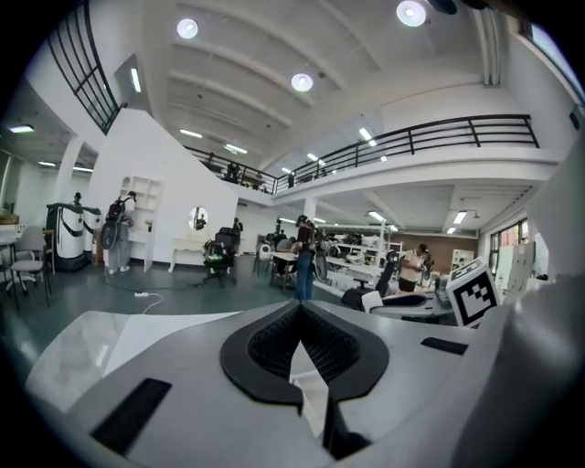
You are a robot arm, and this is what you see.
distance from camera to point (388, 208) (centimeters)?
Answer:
Around 391.6 centimeters.
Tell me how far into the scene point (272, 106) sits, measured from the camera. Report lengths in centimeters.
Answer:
It's 428.3 centimeters away.
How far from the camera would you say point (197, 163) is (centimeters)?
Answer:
That's 263.6 centimeters.
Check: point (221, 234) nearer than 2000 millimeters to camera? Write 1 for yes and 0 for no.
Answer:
0
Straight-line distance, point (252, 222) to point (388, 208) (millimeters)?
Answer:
Just about 5299 millimeters.
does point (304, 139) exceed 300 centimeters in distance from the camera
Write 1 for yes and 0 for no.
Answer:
1
